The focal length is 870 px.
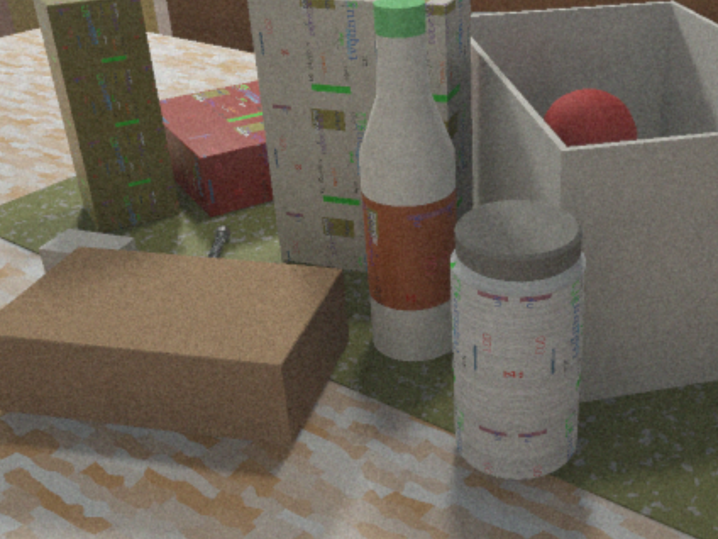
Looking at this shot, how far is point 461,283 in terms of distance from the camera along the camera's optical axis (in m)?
0.43

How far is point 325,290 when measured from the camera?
0.56 metres

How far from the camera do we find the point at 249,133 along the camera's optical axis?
0.81m

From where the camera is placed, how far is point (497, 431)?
1.510ft

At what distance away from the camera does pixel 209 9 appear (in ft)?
5.11

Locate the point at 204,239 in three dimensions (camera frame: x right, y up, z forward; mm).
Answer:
(-129, 26, 762)

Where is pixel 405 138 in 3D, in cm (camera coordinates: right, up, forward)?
(2.7, 7.8, 51.3)

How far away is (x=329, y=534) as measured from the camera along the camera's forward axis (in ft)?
1.52

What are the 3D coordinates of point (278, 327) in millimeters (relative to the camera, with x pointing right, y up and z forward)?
(-46, -34, 527)

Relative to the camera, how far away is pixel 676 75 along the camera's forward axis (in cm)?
72.1

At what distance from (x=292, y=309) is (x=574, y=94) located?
0.917ft

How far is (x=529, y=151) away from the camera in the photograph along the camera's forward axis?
0.51m

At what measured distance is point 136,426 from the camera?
21.73 inches

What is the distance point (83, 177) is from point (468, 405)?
1.475 feet
